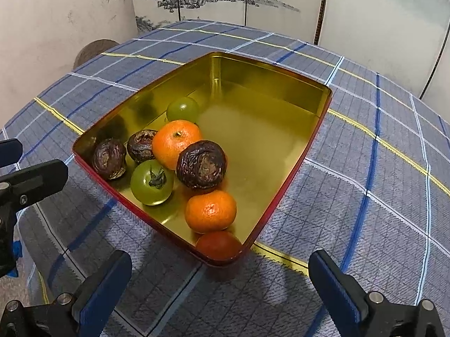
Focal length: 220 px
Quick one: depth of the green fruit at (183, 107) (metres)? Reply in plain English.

Measured from the camera, the green fruit at (183, 107) is 0.214 metres away.

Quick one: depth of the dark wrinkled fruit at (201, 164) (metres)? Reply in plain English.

Measured from the camera, the dark wrinkled fruit at (201, 164) is 0.135 metres away.

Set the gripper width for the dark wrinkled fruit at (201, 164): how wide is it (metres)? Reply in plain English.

The real-world width of the dark wrinkled fruit at (201, 164) is close to 0.033 metres.

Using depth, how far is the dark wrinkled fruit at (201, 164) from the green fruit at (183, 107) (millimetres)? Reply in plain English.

The straight-line distance between the dark wrinkled fruit at (201, 164) and the green fruit at (183, 107) is 109 millimetres.

